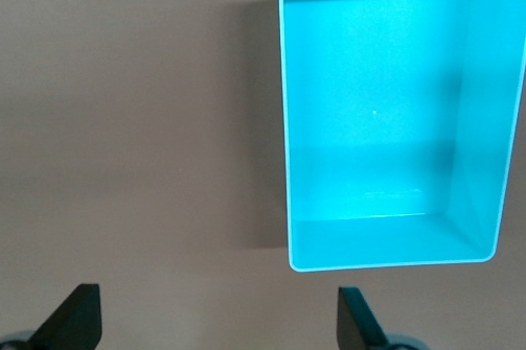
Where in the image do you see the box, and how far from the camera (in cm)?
<486, 105>, 45 centimetres
